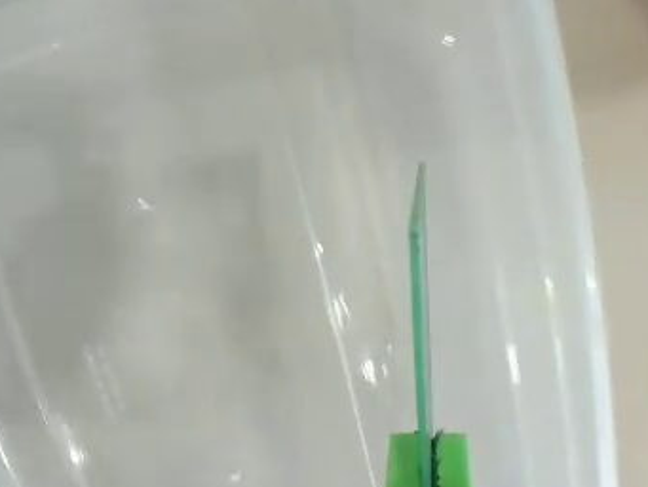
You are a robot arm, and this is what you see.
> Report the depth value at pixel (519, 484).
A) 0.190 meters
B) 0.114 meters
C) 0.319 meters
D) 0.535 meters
C) 0.319 meters
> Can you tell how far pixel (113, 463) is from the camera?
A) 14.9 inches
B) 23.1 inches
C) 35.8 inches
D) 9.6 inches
D) 9.6 inches
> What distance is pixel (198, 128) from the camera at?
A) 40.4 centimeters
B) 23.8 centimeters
B) 23.8 centimeters
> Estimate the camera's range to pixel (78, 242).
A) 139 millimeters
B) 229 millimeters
B) 229 millimeters
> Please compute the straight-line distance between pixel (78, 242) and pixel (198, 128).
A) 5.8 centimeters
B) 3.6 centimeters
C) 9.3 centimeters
A) 5.8 centimeters
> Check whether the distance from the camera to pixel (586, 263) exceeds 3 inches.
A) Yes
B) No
A) Yes
